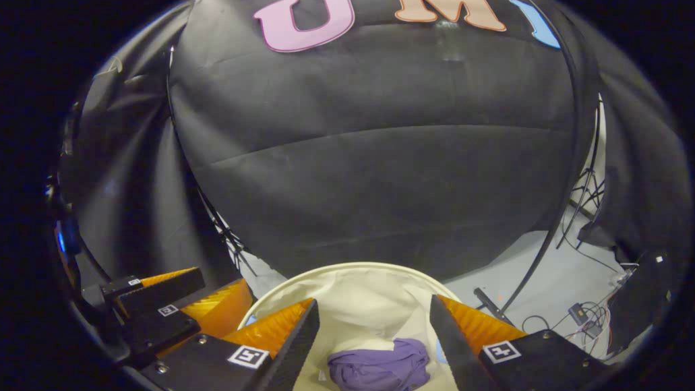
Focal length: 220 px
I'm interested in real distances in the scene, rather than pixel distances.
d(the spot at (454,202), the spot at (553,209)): 27.4 inches
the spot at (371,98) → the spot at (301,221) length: 18.2 inches
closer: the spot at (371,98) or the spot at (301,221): the spot at (371,98)
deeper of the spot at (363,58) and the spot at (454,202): the spot at (454,202)
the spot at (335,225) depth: 27.2 inches
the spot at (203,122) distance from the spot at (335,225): 22.1 inches
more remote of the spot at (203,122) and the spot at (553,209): the spot at (553,209)
